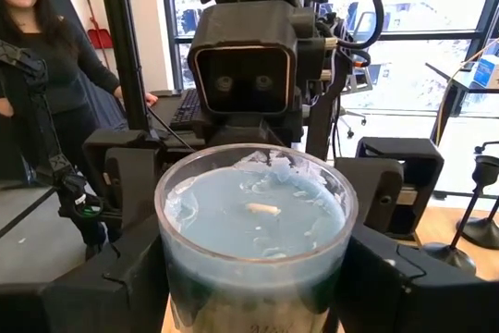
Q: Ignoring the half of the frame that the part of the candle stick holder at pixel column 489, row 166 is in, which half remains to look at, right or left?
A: Left
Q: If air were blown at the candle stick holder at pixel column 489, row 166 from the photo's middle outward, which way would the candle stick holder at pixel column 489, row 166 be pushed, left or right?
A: Right
